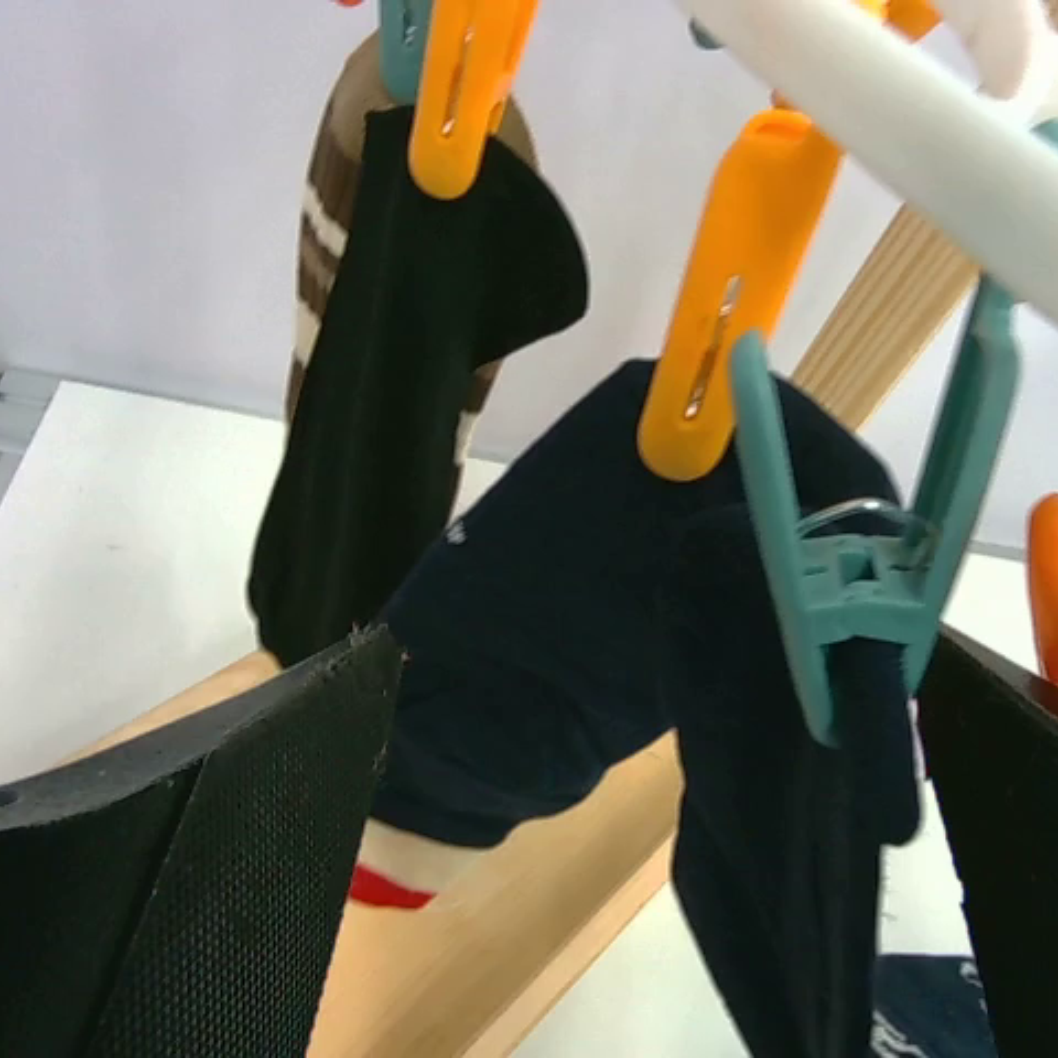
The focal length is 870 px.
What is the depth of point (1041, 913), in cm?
9.7
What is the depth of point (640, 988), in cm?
47.9
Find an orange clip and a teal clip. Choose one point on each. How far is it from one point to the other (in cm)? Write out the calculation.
Orange clip: at (474, 49), depth ≈ 17.2 cm
Teal clip: at (395, 49), depth ≈ 19.2 cm
Difference in the image plane ≈ 2.5 cm
Depth difference = 19.2 − 17.2 = 2.0 cm
Straight-line distance = √(difference in the image plane² + depth difference²) = √(2.5² + 2.0²) = 3.2 cm
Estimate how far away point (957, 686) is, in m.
0.124
